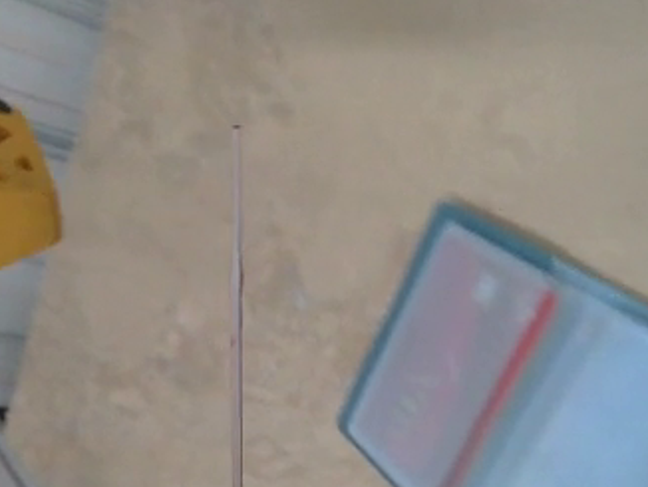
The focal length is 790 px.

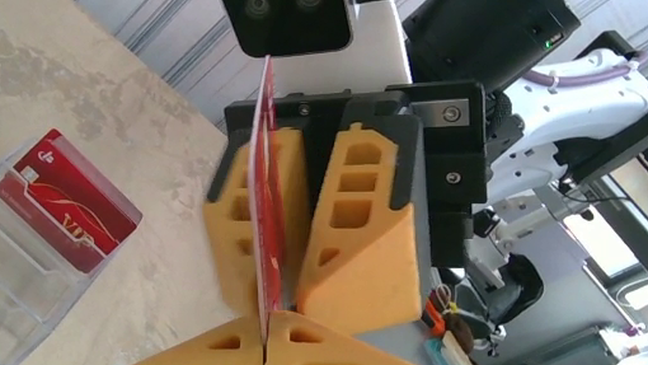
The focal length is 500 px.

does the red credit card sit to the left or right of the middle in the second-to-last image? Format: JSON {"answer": "right"}
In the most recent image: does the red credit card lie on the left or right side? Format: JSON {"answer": "left"}
